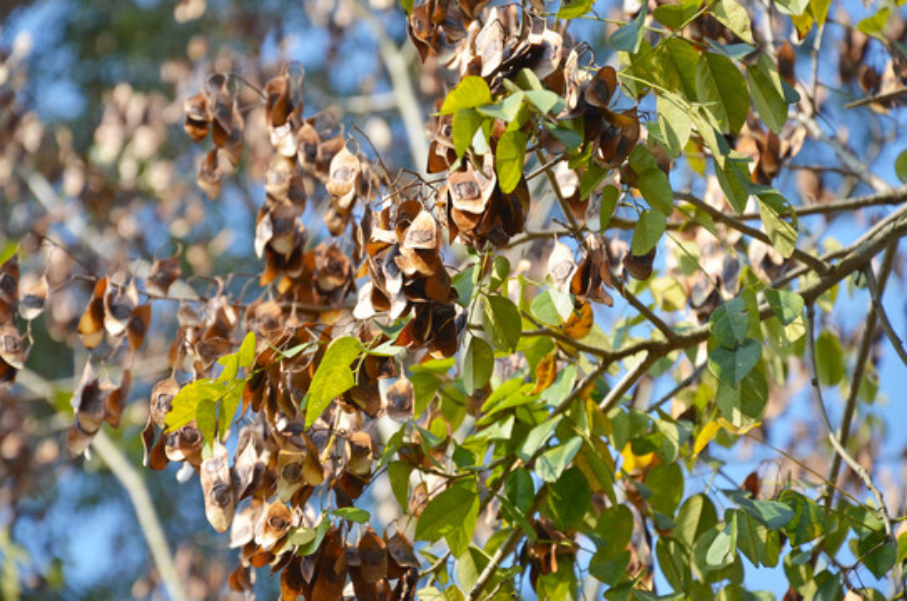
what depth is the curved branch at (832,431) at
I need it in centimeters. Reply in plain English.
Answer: The curved branch at (832,431) lies at roughly 101.1 centimeters from the camera.
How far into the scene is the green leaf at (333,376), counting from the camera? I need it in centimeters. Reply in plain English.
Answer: The green leaf at (333,376) has a depth from the camera of 90.2 centimeters.
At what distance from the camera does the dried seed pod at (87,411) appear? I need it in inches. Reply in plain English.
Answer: In this image, the depth of the dried seed pod at (87,411) is roughly 44.4 inches.
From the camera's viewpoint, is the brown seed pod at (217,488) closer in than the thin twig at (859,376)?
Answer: Yes.
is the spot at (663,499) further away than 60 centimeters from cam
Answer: Yes.
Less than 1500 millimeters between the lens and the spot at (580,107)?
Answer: Yes.
